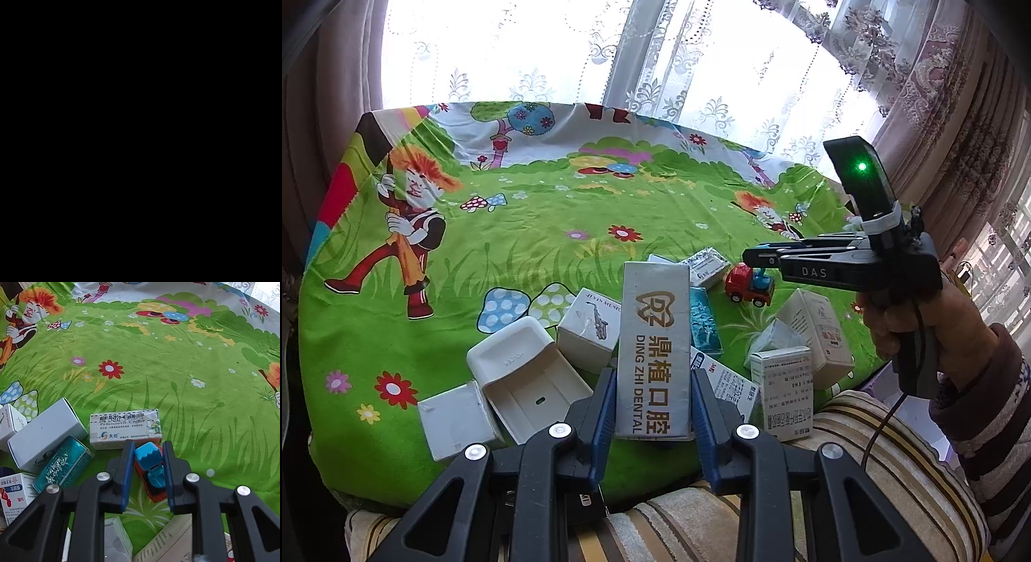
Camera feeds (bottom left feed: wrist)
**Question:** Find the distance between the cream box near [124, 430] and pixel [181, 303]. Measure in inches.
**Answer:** 14.0 in.

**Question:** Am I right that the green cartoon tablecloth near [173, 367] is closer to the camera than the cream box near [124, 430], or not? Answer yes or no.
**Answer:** No.

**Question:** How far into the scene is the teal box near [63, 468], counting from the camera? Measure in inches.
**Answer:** 5.7 in.

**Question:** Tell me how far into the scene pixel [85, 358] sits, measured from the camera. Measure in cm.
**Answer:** 24.3 cm.

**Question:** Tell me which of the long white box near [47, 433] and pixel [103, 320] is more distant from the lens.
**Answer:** Pixel [103, 320].

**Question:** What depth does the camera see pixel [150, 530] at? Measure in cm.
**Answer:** 15.0 cm.

